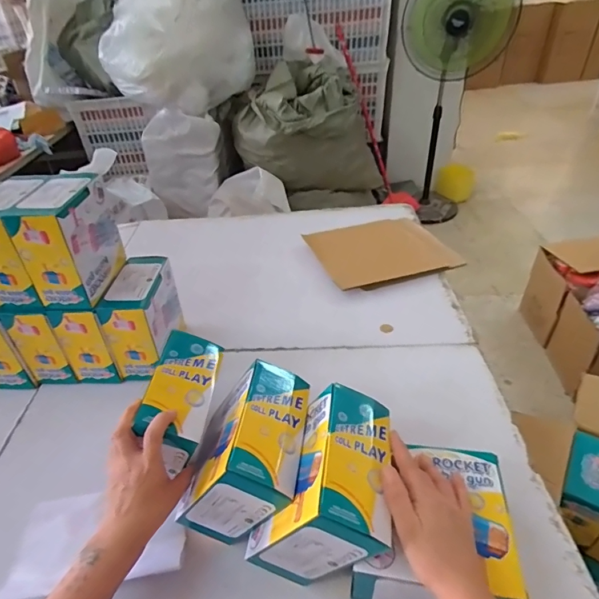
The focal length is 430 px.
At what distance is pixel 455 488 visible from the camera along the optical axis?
476 millimetres

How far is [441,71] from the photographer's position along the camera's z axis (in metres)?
2.490

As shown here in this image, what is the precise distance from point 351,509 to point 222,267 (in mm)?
699

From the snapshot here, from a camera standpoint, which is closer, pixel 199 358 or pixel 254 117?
pixel 199 358

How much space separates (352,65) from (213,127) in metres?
0.857

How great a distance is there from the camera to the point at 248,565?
1.636 ft

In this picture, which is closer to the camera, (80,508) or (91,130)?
(80,508)

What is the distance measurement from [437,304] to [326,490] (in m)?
0.585

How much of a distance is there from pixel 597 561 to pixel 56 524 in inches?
39.30

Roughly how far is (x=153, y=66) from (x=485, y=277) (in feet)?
6.260

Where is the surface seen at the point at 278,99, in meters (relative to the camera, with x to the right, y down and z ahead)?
(-0.102, -0.918, 2.043)

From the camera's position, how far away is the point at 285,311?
3.143 feet

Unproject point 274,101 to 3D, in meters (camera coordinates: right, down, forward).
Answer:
(-0.125, -0.922, 2.068)

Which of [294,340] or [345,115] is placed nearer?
[294,340]

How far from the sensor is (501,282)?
2245 mm

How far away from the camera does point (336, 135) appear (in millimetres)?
2194

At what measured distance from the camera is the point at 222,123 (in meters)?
2.388

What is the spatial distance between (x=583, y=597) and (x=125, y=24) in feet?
8.126

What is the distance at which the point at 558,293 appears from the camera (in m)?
1.801

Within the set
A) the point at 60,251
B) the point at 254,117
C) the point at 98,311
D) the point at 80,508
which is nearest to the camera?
the point at 80,508

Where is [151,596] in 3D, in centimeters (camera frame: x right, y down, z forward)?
(-17.5, 35.2, 47.3)

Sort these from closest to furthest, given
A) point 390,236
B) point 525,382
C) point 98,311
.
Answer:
point 98,311, point 390,236, point 525,382

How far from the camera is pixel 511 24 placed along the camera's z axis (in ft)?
7.241
